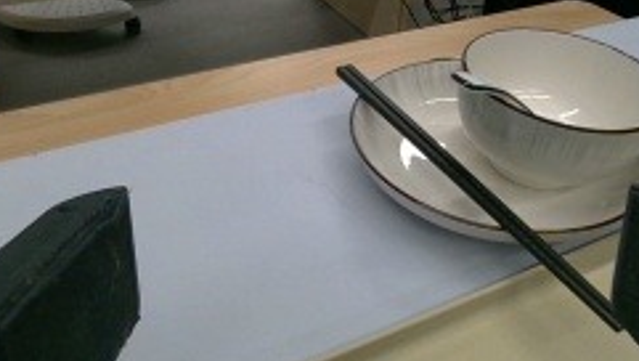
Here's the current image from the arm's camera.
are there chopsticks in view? Yes
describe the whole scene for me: A table with a wood-toned edge is covered by a pale blue-grey surface, with white dark-rimmed dishes stacked on the right and a spoon in the top one. Dark chopsticks lie diagonally across the lower dish. Dark gripper fingers show at the left and right edges, and a grey floor is visible in the background.
Give the depth of the white bowl seen at (560, 104) relative to the camera. 0.366 m.
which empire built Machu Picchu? The Inca Empire built Machu Picchu in the 15th century.
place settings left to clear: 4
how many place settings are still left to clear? 4 place settings
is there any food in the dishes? No, none visible
